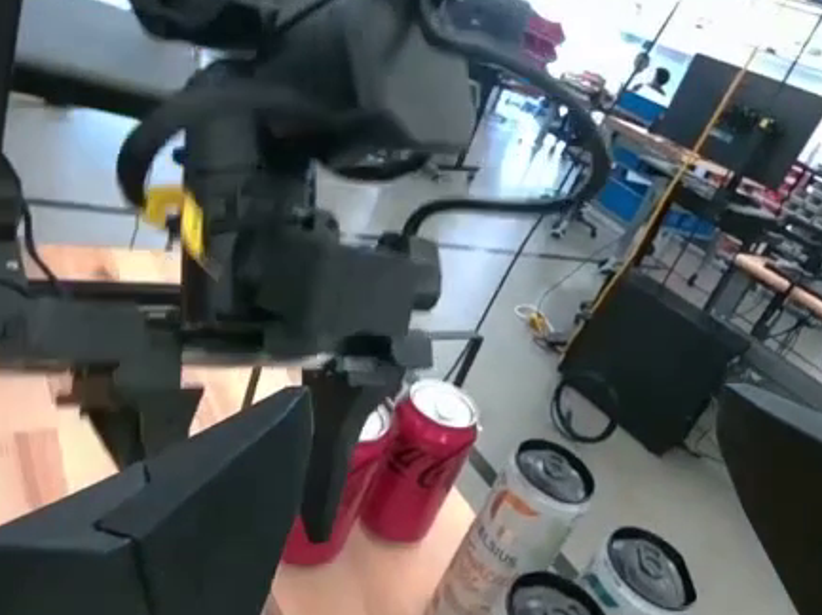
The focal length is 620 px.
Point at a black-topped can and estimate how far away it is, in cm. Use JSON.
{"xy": [547, 610], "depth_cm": 28.9}
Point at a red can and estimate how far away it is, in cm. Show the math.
Position in the image: (437, 410)
Opposite edges: (398, 539), (448, 383)
Span in the image = sqrt((448 - 398)^2 + (539 - 383)^2) = 164 px
True span: about 12.6 cm
Depth = focal length * true span / span in the image = 620 * 12.6 / 164 = 47.6 cm
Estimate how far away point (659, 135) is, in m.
2.979
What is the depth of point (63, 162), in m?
2.703
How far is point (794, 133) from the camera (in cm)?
253.0
